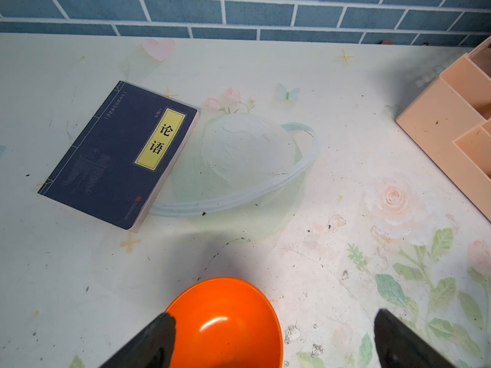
1. Tell me how to nudge the arm so it's aiming right at the glossy orange bowl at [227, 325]. (in cm) Answer in JSON. Use signs: + is left and up.
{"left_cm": 5.2, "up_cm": -13.9}
2. Tell me how to nudge the arm so it's aiming right at the peach file organiser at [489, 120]. (in cm) Answer in JSON. Positive means left and up.
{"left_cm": -27.6, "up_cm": 4.8}
3. Report the distance the dark blue book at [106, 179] lies ahead of the fingertips along the gripper's heading. (in cm) Answer in JSON.
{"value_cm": 18.5}
4. What lateral offset separates the dark blue book from the gripper's fingertips? (in cm) Answer in JSON. Use signs: + is left.
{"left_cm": 21.6}
